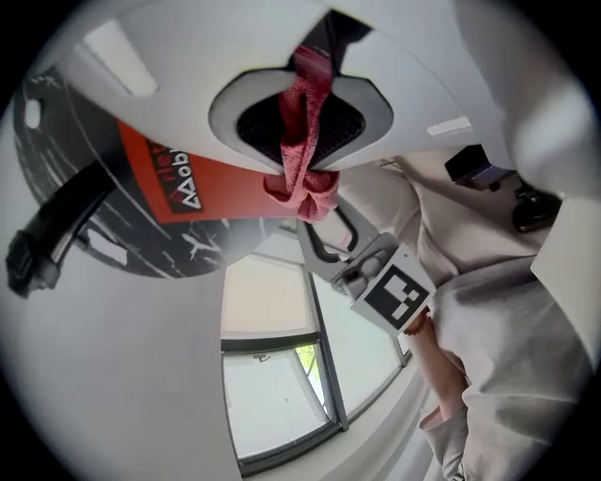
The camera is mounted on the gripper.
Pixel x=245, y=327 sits 920 millimetres from the camera.
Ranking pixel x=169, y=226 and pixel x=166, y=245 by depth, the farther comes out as pixel x=166, y=245.
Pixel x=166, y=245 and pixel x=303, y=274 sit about 1435 millimetres from each other.
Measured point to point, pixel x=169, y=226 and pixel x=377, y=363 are 2375 millimetres apart.
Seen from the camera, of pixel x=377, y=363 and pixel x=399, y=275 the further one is pixel x=377, y=363.
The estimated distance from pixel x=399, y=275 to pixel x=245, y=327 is 1093 millimetres.
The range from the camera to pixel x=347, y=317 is 1648 millimetres.
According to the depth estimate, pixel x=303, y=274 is 1603 millimetres from the camera.
